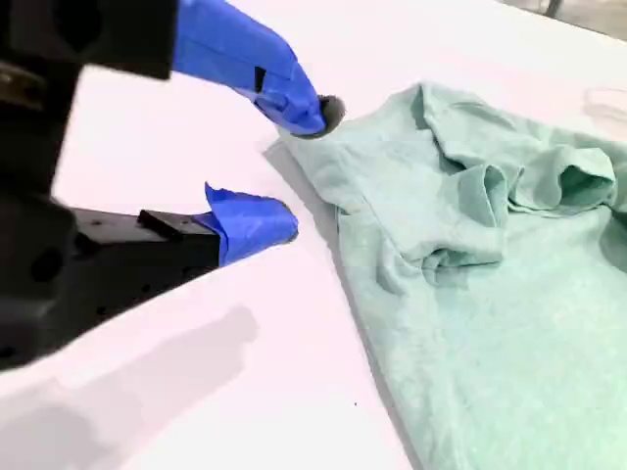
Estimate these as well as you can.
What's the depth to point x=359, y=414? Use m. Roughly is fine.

0.14 m from the camera.

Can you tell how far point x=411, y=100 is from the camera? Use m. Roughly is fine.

Point x=411, y=100 sits about 0.28 m away.

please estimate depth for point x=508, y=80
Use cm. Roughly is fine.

It's about 35 cm away.

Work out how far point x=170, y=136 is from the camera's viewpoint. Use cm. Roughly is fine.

Roughly 25 cm from the viewpoint.

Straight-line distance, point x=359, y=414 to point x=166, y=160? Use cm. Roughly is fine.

Straight line: 17 cm.

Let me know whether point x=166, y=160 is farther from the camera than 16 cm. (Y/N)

Y

